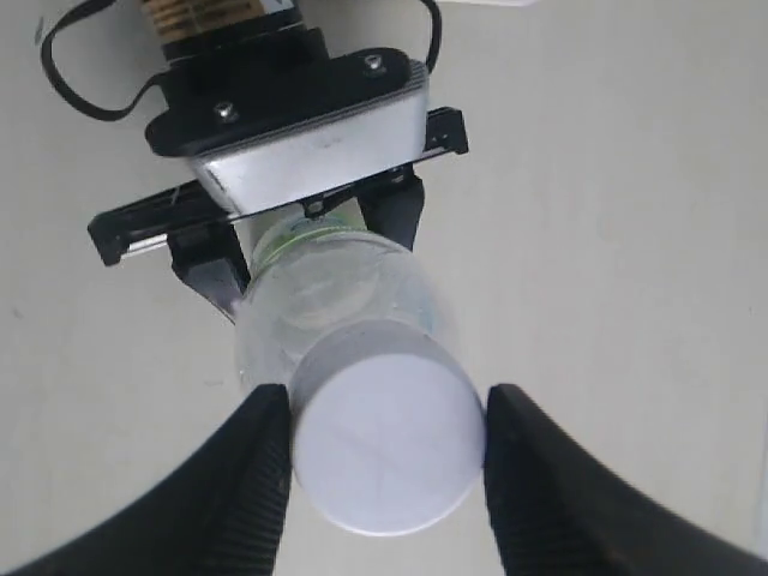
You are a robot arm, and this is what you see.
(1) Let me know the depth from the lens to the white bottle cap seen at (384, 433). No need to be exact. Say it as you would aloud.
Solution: Ten centimetres.
